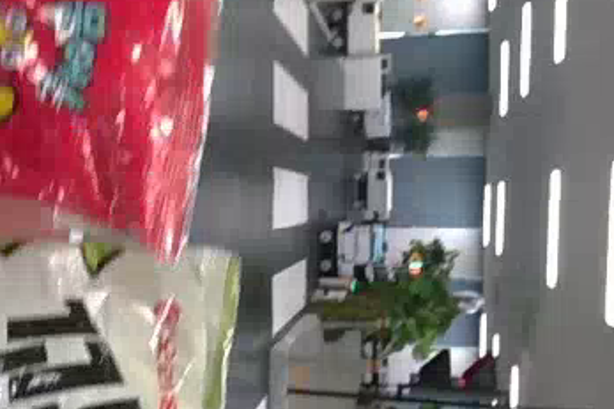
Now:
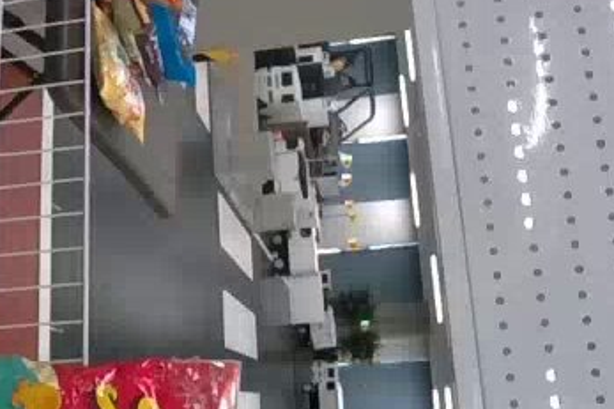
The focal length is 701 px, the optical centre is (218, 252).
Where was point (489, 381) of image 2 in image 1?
out of view
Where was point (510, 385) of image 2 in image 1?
out of view
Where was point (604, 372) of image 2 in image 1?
out of view
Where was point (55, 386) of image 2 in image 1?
out of view
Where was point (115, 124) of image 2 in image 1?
out of view
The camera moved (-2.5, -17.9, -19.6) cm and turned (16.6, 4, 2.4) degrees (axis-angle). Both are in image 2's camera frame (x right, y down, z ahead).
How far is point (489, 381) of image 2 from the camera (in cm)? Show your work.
Same point in image 1: out of view, so can't triangulate
Depth ≈ 42.4 cm
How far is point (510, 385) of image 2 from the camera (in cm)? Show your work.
Same point in image 1: out of view, so can't triangulate
Depth ≈ 42.2 cm
